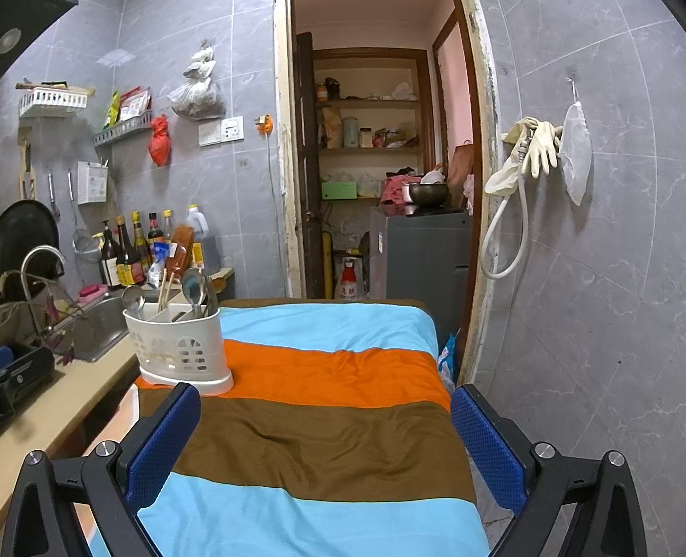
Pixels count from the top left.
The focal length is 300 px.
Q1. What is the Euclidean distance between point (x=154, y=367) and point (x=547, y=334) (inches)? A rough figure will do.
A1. 40 in

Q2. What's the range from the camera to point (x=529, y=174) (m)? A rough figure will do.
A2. 0.80 m

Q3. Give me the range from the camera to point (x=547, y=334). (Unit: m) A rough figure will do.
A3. 0.78 m

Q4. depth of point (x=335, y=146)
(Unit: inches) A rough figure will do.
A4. 83 in

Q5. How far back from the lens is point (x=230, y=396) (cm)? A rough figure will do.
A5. 41 cm

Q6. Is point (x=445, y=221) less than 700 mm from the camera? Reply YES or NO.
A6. NO

